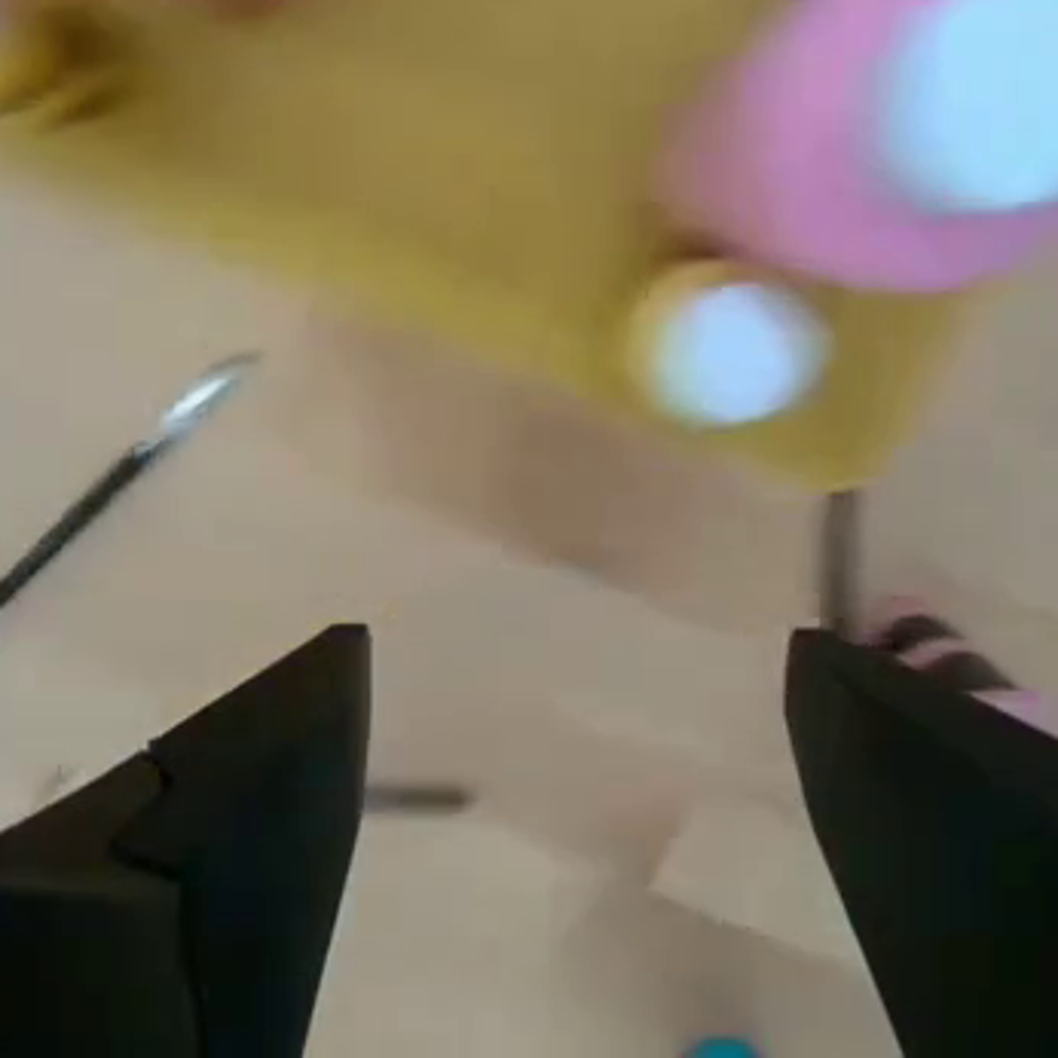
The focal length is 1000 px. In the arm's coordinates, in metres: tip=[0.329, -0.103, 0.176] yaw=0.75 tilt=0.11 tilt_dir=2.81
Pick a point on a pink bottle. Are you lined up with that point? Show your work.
Pink bottle: at (891, 151)
Going straight down, the gripper lands at: (567, 397)
Gap right in the picture: about 0.042 m
Gap up in the picture: about 0.058 m
Picture right, in the arm's axes = (cos(yaw), sin(yaw)) = (cos(0.75), sin(0.75)) = (0.732, 0.682)
Picture up, in the arm's axes = (-sin(yaw), cos(yaw)) = (-0.682, 0.732)
Move = gap right * picture right + gap up * picture up = 0.042 * (0.732, 0.682) + 0.058 * (-0.682, 0.732) = (-0.009, 0.071) m
Target = tip + move = (0.329, -0.103) + (-0.009, 0.071) = (0.320, -0.032) m
Length of the move = sqrt((-0.009)^2 + 0.071^2) = 0.072 m
Lined up (within 0.02 m)? 0.072 >= 0.02, so no
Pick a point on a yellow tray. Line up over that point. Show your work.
Yellow tray: at (395, 136)
Going straight down, the gripper lands at: (567, 397)
Gap right in the picture: about -0.049 m
Gap up in the picture: about 0.073 m
Picture right, in the arm's axes = (cos(yaw), sin(yaw)) = (cos(0.75), sin(0.75)) = (0.732, 0.682)
Picture up, in the arm's axes = (-sin(yaw), cos(yaw)) = (-0.682, 0.732)
Move = gap right * picture right + gap up * picture up = -0.049 * (0.732, 0.682) + 0.073 * (-0.682, 0.732) = (-0.086, 0.020) m
Target = tip + move = (0.329, -0.103) + (-0.086, 0.020) = (0.243, -0.083) m
Length of the move = sqrt((-0.086)^2 + 0.020^2) = 0.088 m
Lined up already (within 0.02 m)? 0.088 >= 0.02, so no
